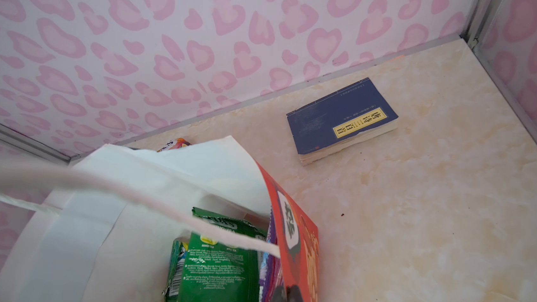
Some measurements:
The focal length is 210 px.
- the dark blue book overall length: 7.3 inches
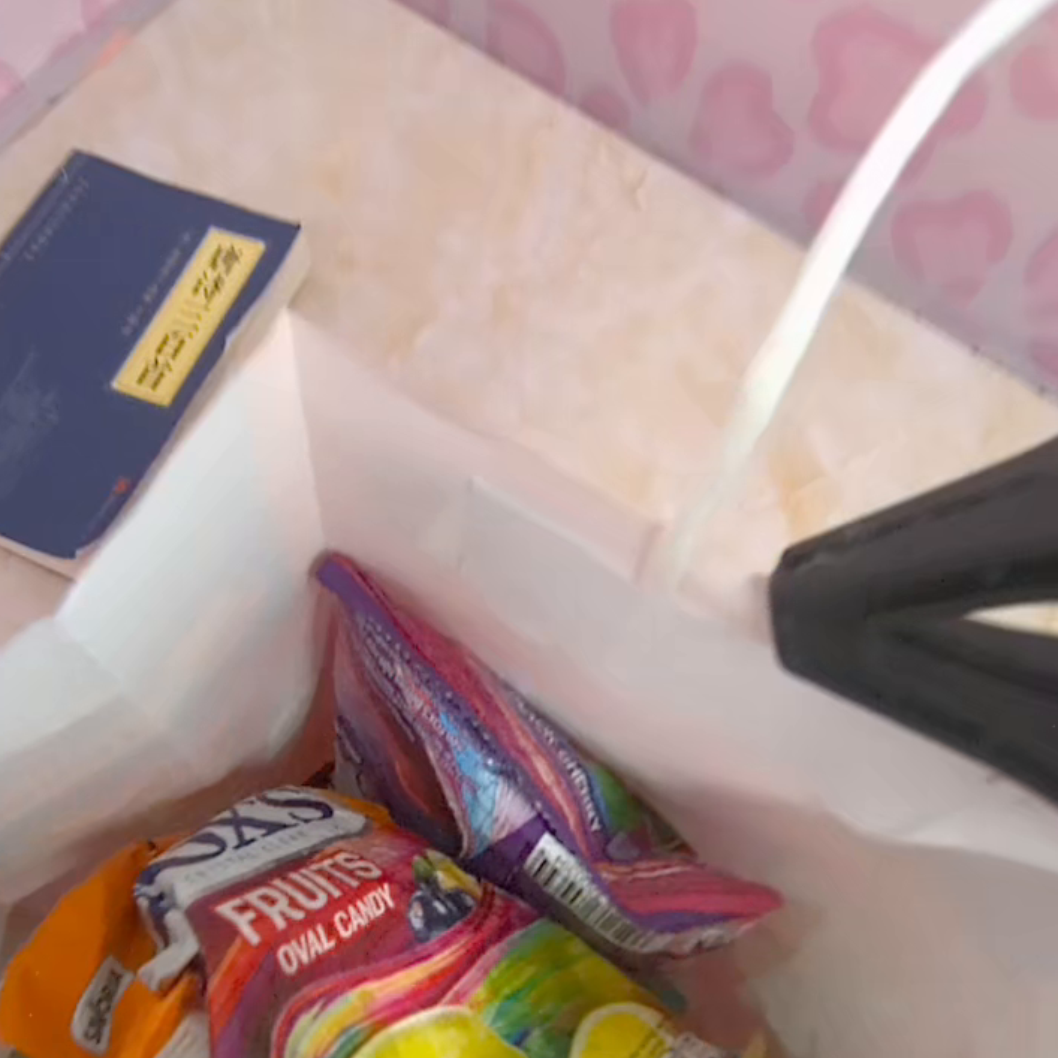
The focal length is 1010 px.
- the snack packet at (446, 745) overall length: 4.3 inches
